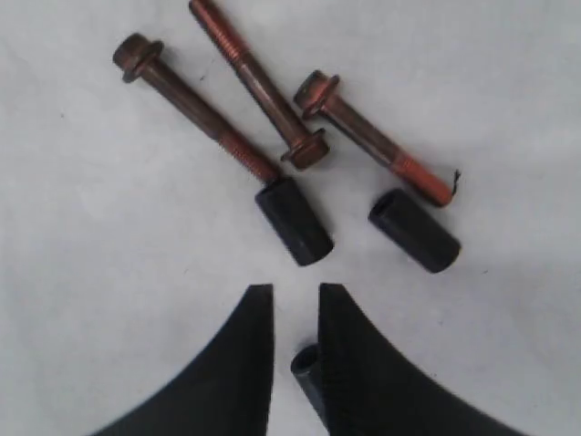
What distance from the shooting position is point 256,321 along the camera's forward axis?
96 millimetres

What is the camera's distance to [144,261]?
189 mm

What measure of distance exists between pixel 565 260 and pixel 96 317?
199 millimetres

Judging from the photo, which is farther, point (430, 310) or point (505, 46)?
point (430, 310)

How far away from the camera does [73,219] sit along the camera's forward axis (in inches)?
7.25

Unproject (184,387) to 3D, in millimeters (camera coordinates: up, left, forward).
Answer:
(-27, 17, 73)

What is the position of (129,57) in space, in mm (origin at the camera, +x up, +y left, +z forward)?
(55, 55, 154)

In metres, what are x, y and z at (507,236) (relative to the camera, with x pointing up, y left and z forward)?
(-0.008, -0.089, 0.187)

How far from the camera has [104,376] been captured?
0.202m

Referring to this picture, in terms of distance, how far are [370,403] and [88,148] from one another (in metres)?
0.152

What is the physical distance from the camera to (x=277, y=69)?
0.169m

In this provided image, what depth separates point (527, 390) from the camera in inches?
8.06

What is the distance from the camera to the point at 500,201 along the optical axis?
0.183m

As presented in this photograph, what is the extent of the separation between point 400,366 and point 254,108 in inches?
4.74

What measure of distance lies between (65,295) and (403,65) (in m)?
0.166

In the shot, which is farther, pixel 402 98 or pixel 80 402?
pixel 80 402

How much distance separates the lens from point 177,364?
20.1 centimetres

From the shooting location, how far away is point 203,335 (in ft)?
0.648

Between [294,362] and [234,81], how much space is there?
0.117 metres

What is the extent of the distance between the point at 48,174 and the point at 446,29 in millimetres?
163

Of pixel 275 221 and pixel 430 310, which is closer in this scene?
pixel 275 221
